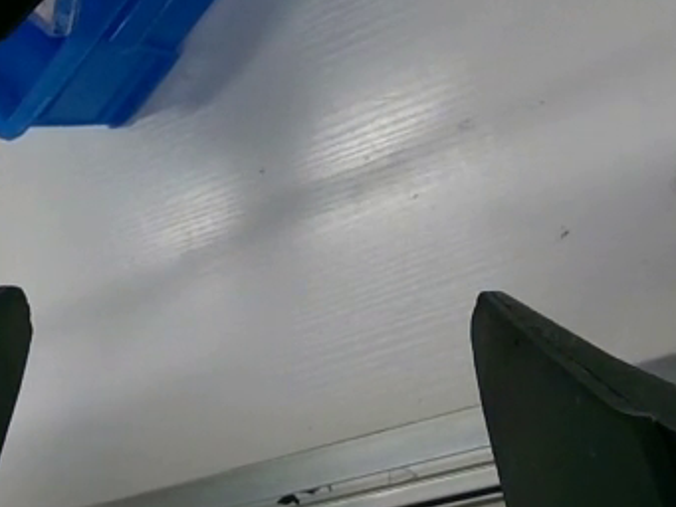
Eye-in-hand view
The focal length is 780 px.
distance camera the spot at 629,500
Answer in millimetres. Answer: about 88 millimetres
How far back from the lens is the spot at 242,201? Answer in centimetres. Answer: about 38 centimetres
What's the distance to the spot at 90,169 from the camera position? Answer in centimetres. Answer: about 41 centimetres
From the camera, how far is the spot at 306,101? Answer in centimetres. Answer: about 36 centimetres
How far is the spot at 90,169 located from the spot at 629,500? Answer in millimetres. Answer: about 365 millimetres
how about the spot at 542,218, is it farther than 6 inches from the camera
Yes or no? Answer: yes
